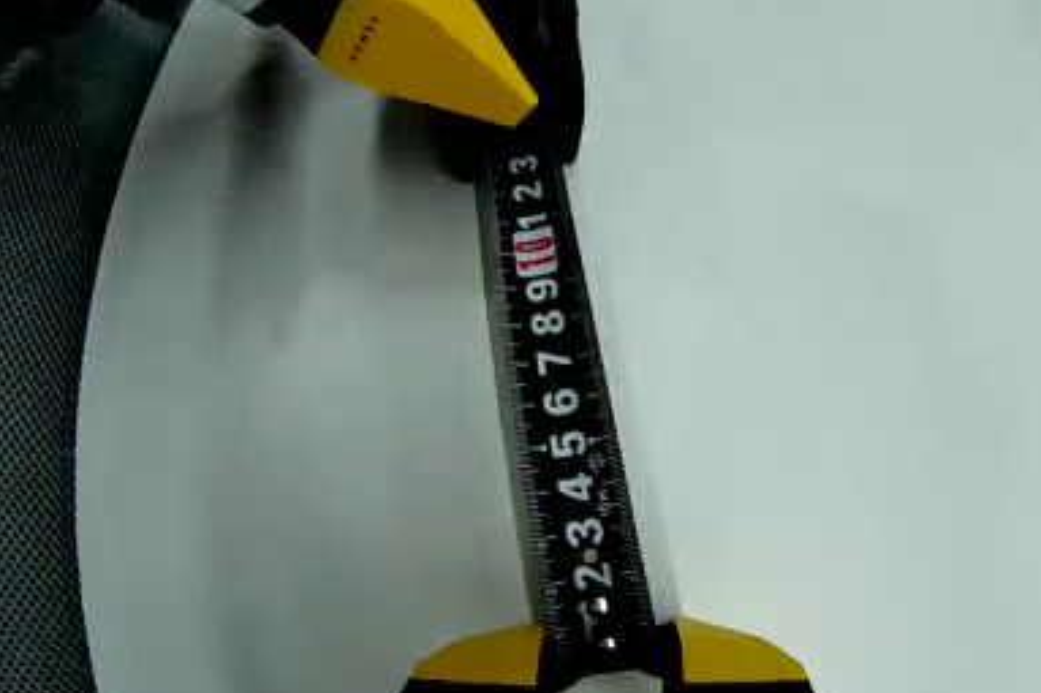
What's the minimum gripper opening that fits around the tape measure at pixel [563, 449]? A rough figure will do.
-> 2 cm
